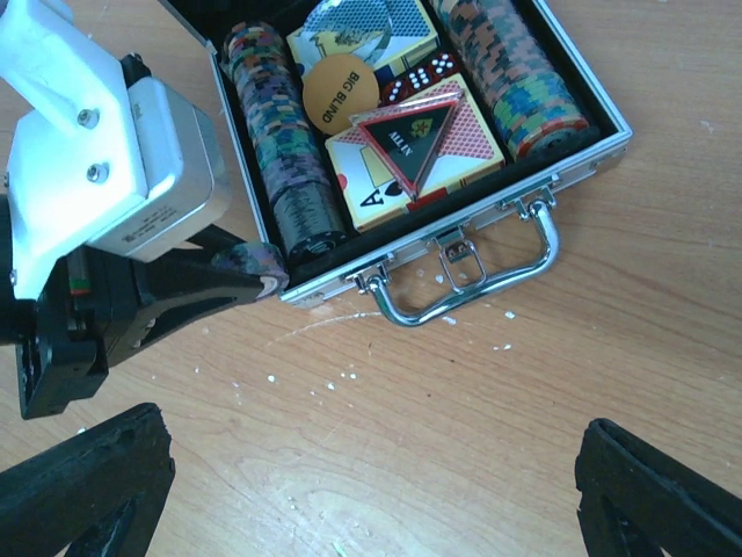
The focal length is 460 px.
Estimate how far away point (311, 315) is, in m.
0.290
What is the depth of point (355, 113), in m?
0.282
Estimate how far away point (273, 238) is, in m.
0.277
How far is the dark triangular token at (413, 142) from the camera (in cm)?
25.6
